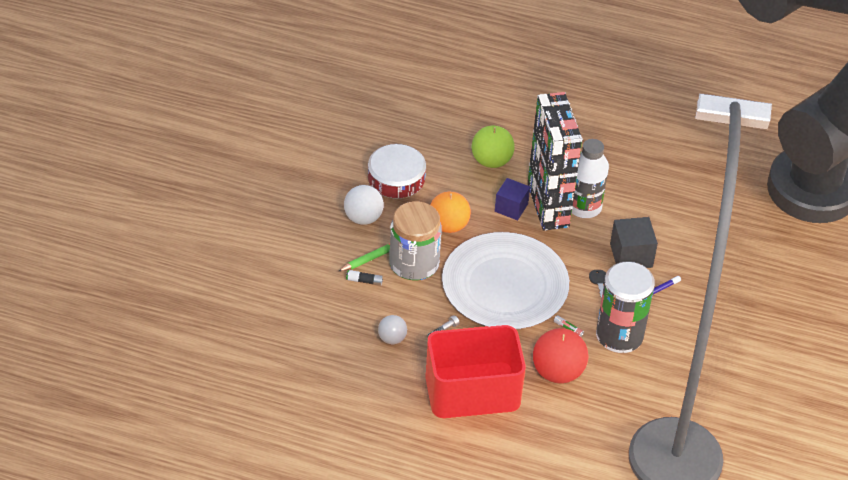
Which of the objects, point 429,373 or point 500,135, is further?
point 500,135

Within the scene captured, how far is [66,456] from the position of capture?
237.9cm

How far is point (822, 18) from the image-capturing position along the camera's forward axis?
300.7cm

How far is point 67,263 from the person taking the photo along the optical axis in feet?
8.518

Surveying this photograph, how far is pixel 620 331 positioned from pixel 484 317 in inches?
7.50

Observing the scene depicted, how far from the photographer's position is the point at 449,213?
2623mm

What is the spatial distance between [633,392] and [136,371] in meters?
0.668

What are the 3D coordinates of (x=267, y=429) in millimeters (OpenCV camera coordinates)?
(-205, 248, 2419)

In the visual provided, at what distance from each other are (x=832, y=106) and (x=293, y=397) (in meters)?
0.846

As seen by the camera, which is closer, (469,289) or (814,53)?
(469,289)

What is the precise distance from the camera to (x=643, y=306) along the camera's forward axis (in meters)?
2.457

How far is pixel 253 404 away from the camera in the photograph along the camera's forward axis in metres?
2.445

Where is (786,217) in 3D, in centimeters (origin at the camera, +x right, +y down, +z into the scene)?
(53.2, -3.3, 270.9)

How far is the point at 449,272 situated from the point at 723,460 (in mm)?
467

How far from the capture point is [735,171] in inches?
86.12

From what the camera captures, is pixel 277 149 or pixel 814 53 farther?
pixel 814 53

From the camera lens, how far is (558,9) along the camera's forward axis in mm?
2997
